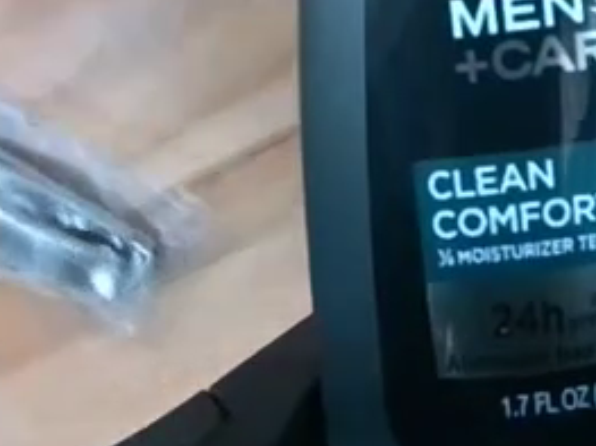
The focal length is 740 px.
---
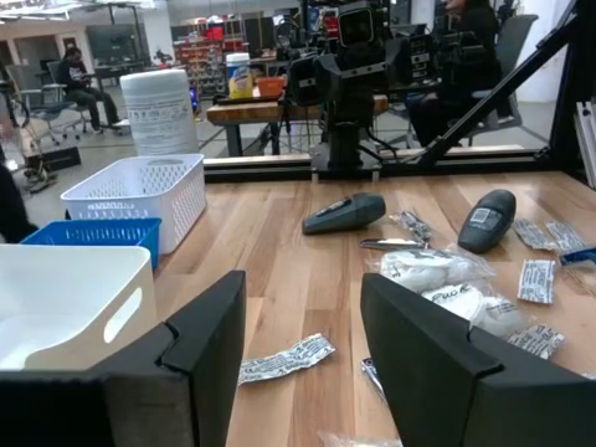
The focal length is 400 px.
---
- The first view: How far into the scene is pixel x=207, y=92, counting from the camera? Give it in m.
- About 0.102 meters from the camera.
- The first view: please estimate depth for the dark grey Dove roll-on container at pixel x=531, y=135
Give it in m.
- That's 0.058 meters.
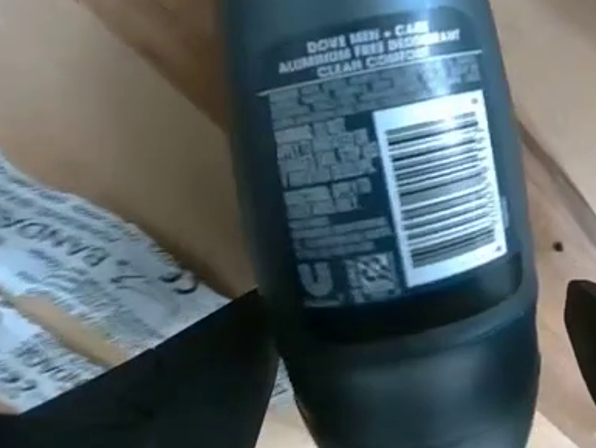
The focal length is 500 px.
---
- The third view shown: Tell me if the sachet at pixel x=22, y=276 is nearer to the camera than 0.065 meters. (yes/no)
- no
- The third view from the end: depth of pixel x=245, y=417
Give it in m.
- It's about 0.070 meters away.
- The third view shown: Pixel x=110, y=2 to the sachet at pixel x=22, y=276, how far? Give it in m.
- Looks like 0.060 meters.
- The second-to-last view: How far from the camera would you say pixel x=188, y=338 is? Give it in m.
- It's roughly 0.068 meters from the lens.
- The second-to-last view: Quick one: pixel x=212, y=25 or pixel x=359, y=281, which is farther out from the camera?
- Pixel x=212, y=25 is further.
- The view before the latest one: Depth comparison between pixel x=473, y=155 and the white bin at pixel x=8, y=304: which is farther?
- Pixel x=473, y=155, it's more distant.
